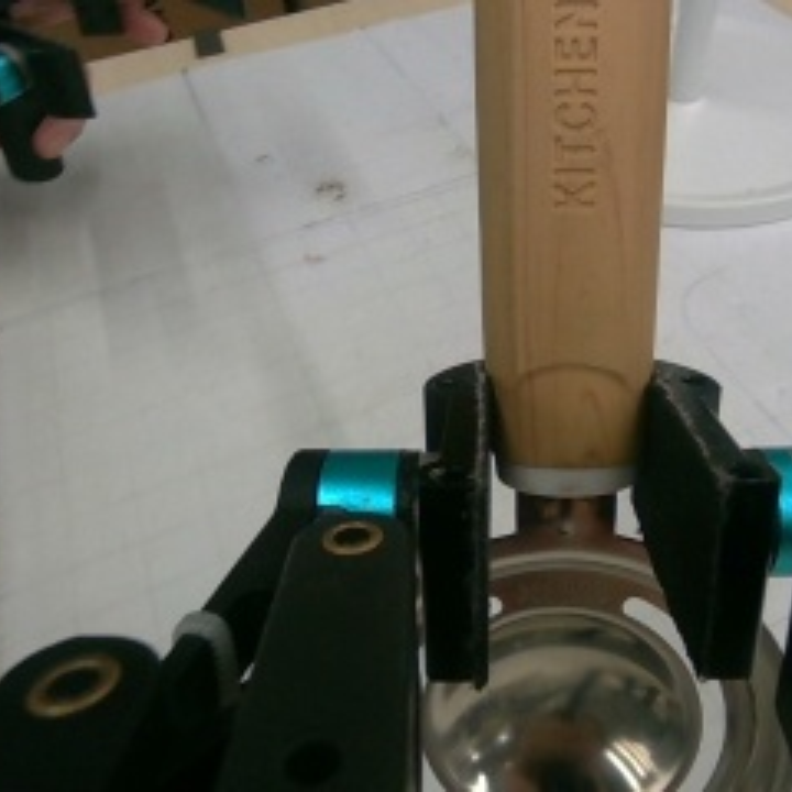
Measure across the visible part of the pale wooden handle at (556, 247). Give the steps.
Actual size ≈ 2.4 cm
Edges: (483, 247), (658, 247)
Apparent size = 658 − 483 = 175 px
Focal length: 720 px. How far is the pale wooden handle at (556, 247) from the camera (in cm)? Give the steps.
Depth = focal length × actual size / apparent size = 720 × 2.4 / 175 = 9.9 cm
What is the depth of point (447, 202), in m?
0.360
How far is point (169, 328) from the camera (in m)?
0.310
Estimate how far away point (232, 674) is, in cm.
6.3
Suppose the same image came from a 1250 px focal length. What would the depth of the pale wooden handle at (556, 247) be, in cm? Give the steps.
Depth = focal length × actual size / apparent size = 1250 × 2.4 / 175 = 17.1 cm
